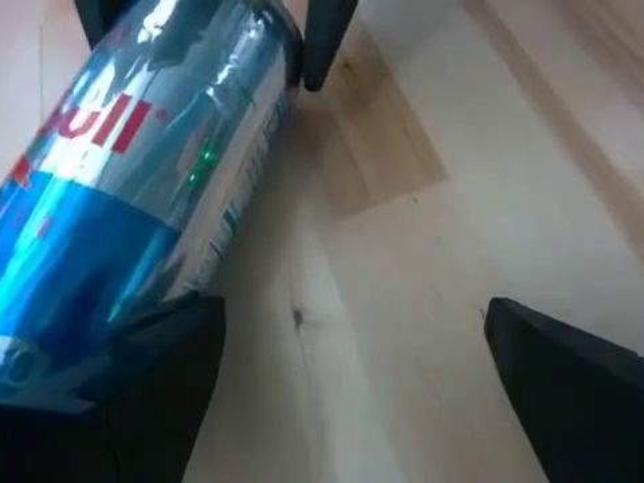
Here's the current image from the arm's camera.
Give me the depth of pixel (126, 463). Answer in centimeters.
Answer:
Depth: 6.3 centimeters.
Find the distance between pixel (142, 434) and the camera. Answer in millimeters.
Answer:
67 millimeters.
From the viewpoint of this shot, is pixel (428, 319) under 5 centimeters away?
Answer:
no
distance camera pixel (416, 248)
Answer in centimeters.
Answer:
11.0 centimeters from the camera.
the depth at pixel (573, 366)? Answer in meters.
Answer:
About 0.076 meters.
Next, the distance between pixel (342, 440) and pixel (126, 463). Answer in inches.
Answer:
1.9 inches or so.
